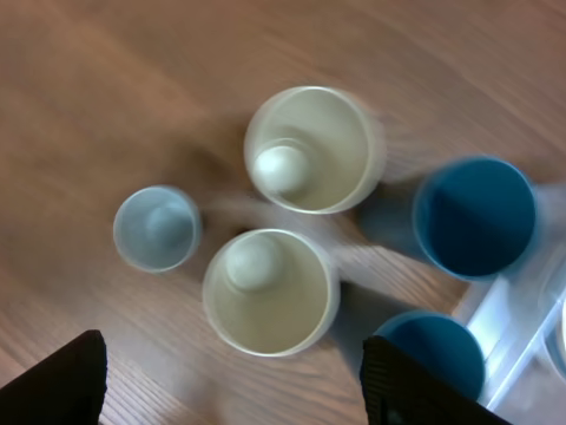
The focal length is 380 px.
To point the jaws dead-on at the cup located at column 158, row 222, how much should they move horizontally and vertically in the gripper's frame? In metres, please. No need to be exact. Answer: left by 0.09 and down by 0.13
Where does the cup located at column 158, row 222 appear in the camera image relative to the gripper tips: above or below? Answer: above
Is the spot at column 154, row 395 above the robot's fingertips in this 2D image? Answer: no
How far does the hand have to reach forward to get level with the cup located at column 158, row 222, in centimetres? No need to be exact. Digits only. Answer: 32
